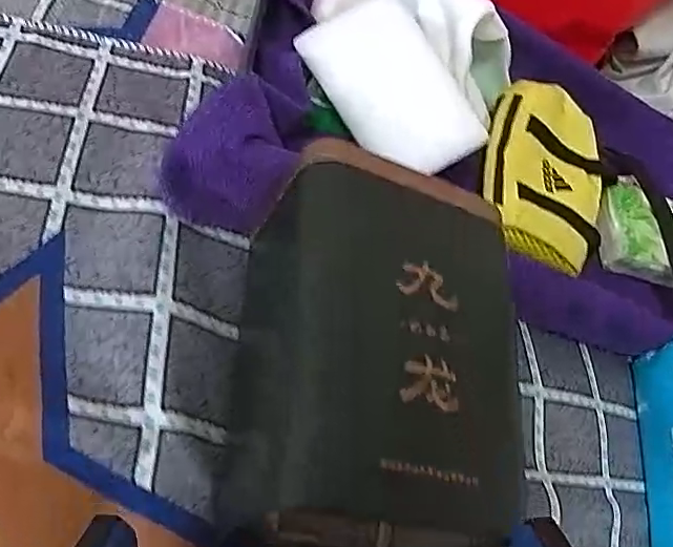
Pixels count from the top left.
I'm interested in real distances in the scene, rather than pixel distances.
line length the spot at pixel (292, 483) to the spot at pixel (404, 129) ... 0.17 m
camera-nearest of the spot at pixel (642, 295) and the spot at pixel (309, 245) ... the spot at pixel (309, 245)
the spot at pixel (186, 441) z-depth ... 0.19 m
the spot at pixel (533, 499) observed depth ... 0.25 m
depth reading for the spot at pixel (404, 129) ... 0.26 m
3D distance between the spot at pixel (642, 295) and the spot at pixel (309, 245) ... 0.26 m
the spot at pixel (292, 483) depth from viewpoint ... 0.14 m
